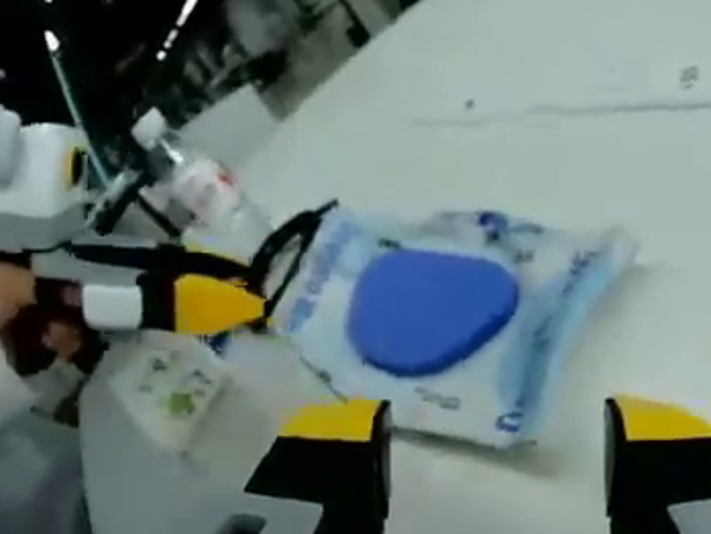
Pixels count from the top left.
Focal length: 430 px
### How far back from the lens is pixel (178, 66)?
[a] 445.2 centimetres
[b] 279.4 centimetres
a

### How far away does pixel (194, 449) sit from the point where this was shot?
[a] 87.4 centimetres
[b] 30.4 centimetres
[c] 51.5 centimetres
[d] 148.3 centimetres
b

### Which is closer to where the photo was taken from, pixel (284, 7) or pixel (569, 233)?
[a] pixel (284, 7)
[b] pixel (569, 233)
b

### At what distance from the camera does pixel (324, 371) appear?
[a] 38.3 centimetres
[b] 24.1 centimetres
b

